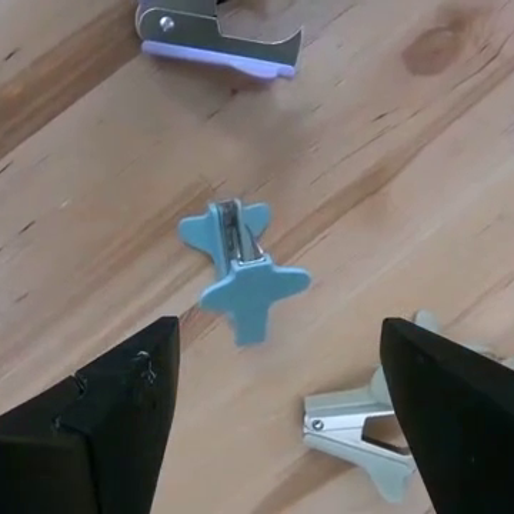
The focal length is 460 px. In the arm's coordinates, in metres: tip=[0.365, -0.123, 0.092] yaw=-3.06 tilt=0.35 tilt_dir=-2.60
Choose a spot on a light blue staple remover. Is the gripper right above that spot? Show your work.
Light blue staple remover: pixel (220, 233)
Spot straight below the gripper: (226, 294)
Gap right in the picture ≈ 0.007 m
Gap up in the picture ≈ 0.016 m
Picture right, in the arm's axes = (cos(yaw), sin(yaw)) = (cos(-3.06), sin(-3.06)) = (-0.997, -0.082)
Picture up, in the arm's axes = (-sin(yaw), cos(yaw)) = (0.082, -0.997)
Move = gap right * picture right + gap up * picture up = 0.007 * (-0.997, -0.082) + 0.016 * (0.082, -0.997) = (-0.006, -0.017) m
New position = tip + move = (0.365, -0.123) + (-0.006, -0.017) = (0.359, -0.140) m
Distance to move = sqrt((-0.006)^2 + (-0.017)^2) = 0.018 m
Lined up (within 0.02 m)? 0.018 < 0.02, so yes
